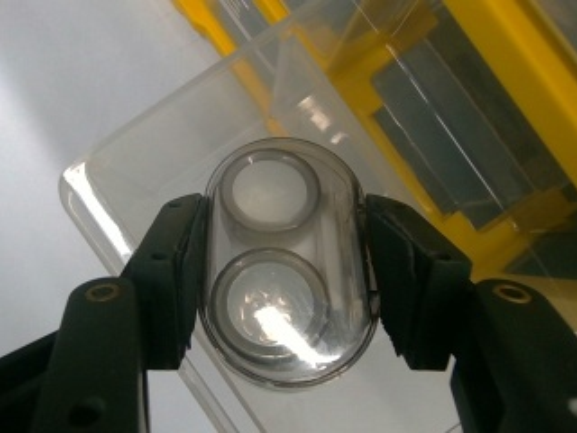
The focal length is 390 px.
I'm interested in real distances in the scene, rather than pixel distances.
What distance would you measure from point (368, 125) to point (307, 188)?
0.386 feet

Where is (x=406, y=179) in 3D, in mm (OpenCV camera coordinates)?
(56, -18, 194)

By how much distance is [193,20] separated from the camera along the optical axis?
284 millimetres

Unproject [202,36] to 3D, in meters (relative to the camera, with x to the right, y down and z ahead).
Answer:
(-0.068, -0.142, 0.304)

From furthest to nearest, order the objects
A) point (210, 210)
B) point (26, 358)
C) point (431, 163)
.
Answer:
point (431, 163) → point (210, 210) → point (26, 358)

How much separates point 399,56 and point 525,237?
10.3 centimetres

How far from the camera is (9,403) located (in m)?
0.057

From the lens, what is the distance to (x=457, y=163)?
198 millimetres

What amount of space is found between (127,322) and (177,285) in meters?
0.015

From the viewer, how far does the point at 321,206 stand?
0.281ft

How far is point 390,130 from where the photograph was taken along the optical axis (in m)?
0.194

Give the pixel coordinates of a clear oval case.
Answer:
(285, 262)

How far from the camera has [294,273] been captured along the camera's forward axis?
77mm

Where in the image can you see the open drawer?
[161, 152]

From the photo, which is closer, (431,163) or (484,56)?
(484,56)

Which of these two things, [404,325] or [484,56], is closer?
[404,325]

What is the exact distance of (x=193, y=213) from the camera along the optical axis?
87 mm

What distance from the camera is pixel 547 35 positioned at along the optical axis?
98 mm

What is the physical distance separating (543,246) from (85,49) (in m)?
0.319
